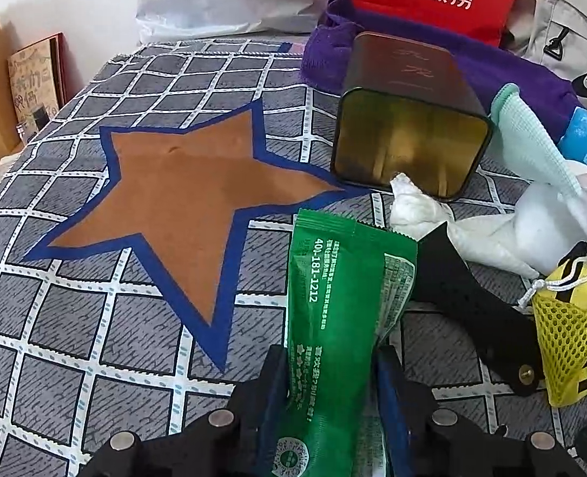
<question>Less than 9 centimeters from the camera: is that where pixel (368, 172) is?</question>
<answer>No.</answer>
<question>Can you measure pixel (500, 146) to pixel (307, 436)? Tell me briefly.</question>
<answer>In the real scene, pixel (500, 146) and pixel (307, 436) are separated by 16.7 centimeters, point to point.</answer>
<question>Is pixel (269, 40) set back farther from the camera than pixel (307, 436)?</question>
<answer>Yes.</answer>
<question>Pixel (205, 373) to pixel (269, 40), how far? Tell me briefly.</question>
<answer>Pixel (205, 373) and pixel (269, 40) sit about 36.2 centimeters from each other.</answer>
<question>Identify whichever of pixel (500, 146) and pixel (205, 373) lies farther from the camera. Tell me briefly.</question>
<answer>Of pixel (500, 146) and pixel (205, 373), the one with the larger depth is pixel (500, 146).</answer>
